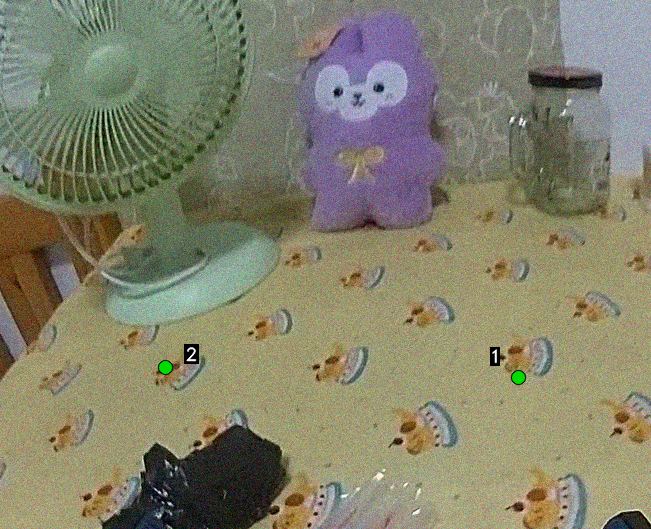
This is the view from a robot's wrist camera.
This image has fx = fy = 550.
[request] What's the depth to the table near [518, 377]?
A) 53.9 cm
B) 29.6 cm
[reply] B) 29.6 cm
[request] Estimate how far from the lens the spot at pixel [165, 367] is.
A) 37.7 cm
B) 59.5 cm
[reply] A) 37.7 cm
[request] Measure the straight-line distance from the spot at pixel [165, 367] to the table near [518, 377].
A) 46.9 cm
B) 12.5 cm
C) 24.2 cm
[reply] C) 24.2 cm
